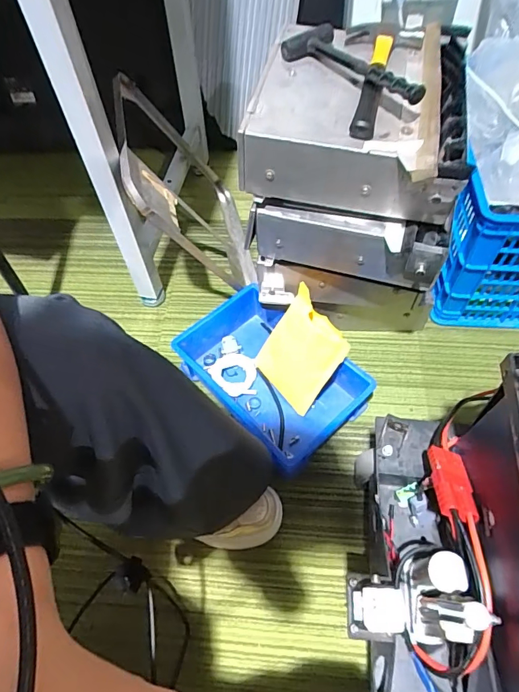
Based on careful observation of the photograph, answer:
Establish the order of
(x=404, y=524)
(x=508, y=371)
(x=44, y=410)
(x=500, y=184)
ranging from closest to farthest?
(x=44, y=410), (x=508, y=371), (x=404, y=524), (x=500, y=184)

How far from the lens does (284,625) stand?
1.945 ft

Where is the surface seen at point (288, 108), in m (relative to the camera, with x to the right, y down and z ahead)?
(0.036, -0.297, 0.538)

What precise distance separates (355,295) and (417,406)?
0.746ft

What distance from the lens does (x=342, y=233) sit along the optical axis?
0.58 metres

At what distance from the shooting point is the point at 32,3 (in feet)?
1.52

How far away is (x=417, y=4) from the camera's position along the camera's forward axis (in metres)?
1.09

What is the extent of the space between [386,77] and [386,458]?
1.507 ft

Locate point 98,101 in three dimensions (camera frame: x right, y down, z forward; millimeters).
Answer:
(-225, -340, 600)

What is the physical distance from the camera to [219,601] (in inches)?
24.04

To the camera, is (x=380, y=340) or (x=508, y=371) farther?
(x=380, y=340)

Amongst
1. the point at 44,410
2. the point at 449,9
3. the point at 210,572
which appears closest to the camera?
the point at 44,410

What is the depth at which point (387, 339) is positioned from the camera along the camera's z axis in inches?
33.12

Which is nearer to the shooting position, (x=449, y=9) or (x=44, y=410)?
(x=44, y=410)

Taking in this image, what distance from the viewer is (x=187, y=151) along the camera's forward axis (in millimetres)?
1011

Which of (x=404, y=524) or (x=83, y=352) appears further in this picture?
(x=404, y=524)

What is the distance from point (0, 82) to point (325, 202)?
1.16m

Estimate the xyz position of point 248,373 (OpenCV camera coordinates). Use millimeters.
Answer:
(-19, 50, 792)

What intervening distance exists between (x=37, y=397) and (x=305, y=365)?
510 millimetres

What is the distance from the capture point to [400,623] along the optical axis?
0.42m

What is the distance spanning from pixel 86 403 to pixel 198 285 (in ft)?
2.28

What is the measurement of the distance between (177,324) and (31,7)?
1.754 feet

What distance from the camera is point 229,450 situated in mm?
476
